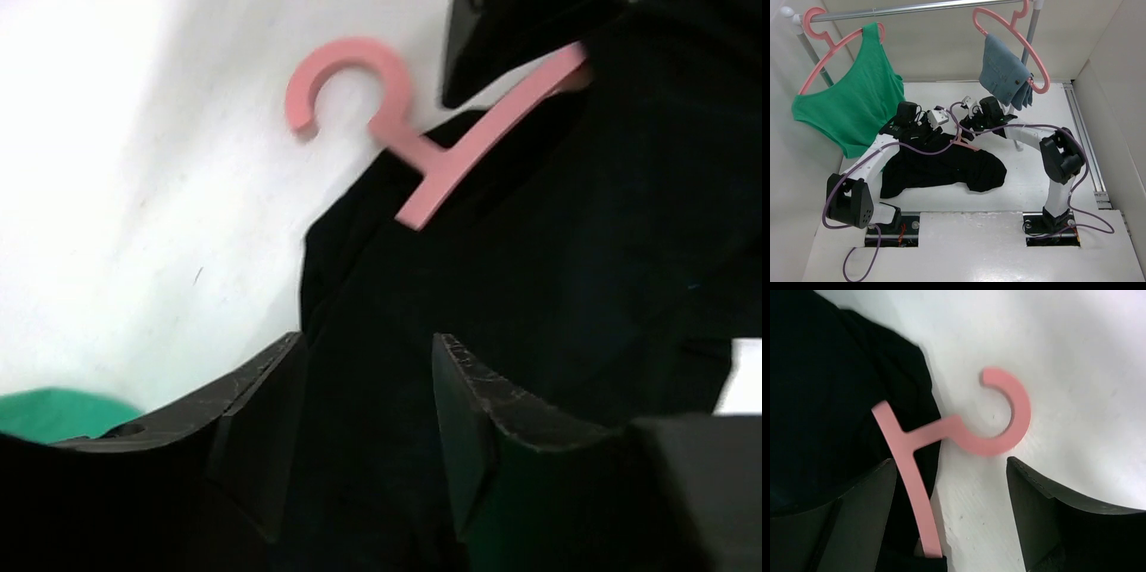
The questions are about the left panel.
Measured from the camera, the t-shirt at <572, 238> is 0.233 meters away.
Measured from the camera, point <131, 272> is 0.319 meters away.
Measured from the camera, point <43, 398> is 0.276 meters away.
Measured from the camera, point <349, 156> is 0.294 meters away.
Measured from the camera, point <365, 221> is 0.275 meters away.
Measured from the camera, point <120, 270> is 0.321 meters away.
